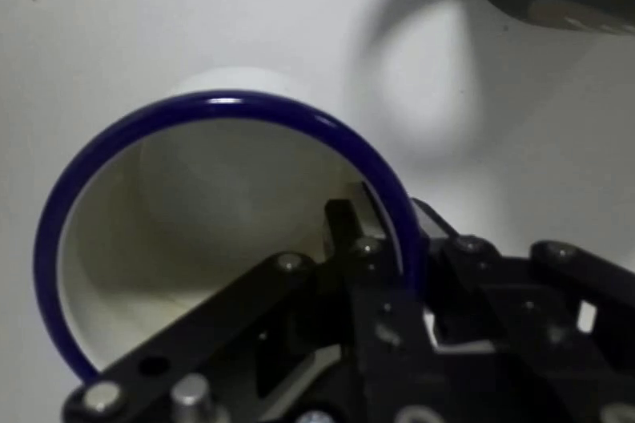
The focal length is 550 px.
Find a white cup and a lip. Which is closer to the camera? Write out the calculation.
White cup: pixel (194, 191), depth ≈ 20.0 cm
Lip: pixel (251, 105), depth ≈ 13.0 cm
Compare the depths: 13.0 < 20.0
Answer: lip
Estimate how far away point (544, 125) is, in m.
0.214
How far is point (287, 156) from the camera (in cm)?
19.5
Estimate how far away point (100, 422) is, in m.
0.080
